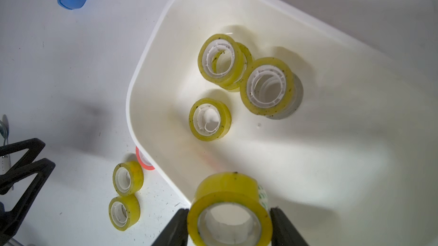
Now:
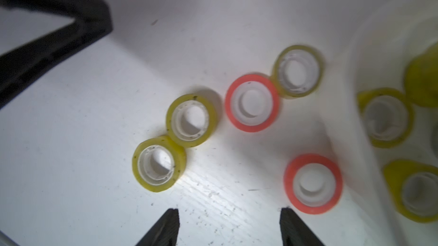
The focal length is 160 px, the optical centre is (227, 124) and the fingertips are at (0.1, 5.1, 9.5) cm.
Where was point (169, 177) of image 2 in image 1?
[127, 218]
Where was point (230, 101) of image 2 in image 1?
[138, 157]
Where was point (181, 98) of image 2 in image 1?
[115, 169]
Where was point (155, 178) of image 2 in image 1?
[123, 222]
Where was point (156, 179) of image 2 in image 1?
[124, 222]
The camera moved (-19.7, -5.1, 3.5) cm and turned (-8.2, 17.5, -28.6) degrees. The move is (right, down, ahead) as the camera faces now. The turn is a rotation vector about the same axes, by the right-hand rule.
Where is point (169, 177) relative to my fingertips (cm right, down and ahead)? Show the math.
Match in image 1: (127, 218)
Lens distortion: small
Corrected for the turn = (127, 218) rotated by (8.2, -17.5, 28.6) degrees = (9, 128)
Disparity in x = 9 - 169 = -160 px
Pixels from centre = 9 - 227 = -218 px
Depth = (focal length * move right - pixels from centre * move ahead) / disparity = (160 * (-19.7) - (-218) * 3.5) / (-160) = (-3152 - (-763)) / (-160) = -2389 / (-160) = 14.9 cm
Right of the camera ~ -5.5 cm
Down from the camera ~ 4.6 cm
Offset = (right, down, depth) - fingertips = (-5.5, 4.6, 14.9) - (0.1, 5.1, 9.5) = (-5.6, -0.5, 5.4) cm
Between the fingers? no
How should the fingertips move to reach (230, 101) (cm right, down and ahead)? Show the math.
Match in image 1: (138, 157)
Lens distortion: small
Corrected for the turn = (138, 157) rotated by (8.2, -17.5, 28.6) degrees = (59, 67)
Disparity in x = 59 - 230 = -171 px
Pixels from centre = 59 - 227 = -168 px
Depth = (focal length * move right - pixels from centre * move ahead) / disparity = (160 * (-19.7) - (-168) * 3.5) / (-171) = (-3152 - (-588)) / (-171) = -2564 / (-171) = 15.0 cm
Right of the camera ~ 0.2 cm
Down from the camera ~ -2.0 cm
Offset = (right, down, depth) - fingertips = (0.2, -2.0, 15.0) - (0.1, 5.1, 9.5) = (0.1, -7.1, 5.5) cm
Between the fingers? no
